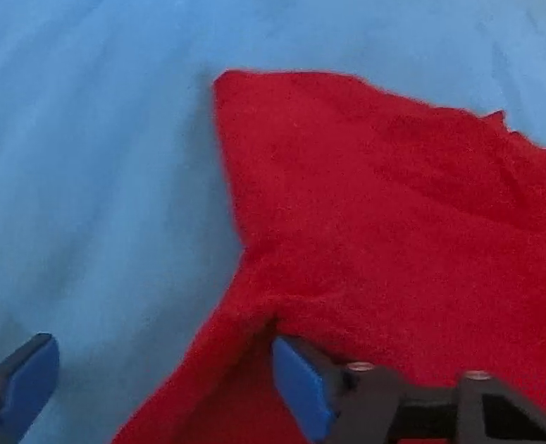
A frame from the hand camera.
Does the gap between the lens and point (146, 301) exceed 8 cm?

yep

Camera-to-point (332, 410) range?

approx. 9.2 cm

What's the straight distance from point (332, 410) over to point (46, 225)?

approx. 12.6 cm

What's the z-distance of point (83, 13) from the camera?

approx. 25.9 cm

